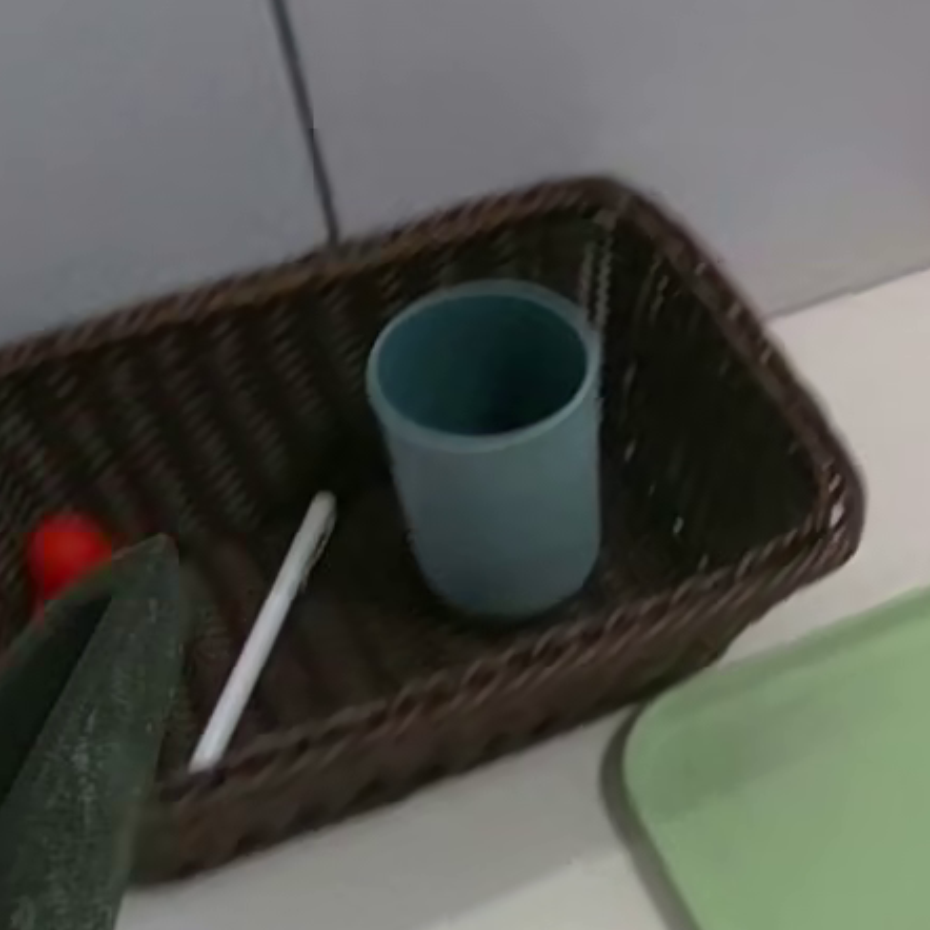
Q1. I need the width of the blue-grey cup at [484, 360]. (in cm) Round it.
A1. The width of the blue-grey cup at [484, 360] is 7 cm.

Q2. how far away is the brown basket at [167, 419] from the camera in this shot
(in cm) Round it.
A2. The range from the camera to the brown basket at [167, 419] is 49 cm.

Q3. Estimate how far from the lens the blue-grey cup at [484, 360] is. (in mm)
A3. The range from the camera to the blue-grey cup at [484, 360] is 465 mm.

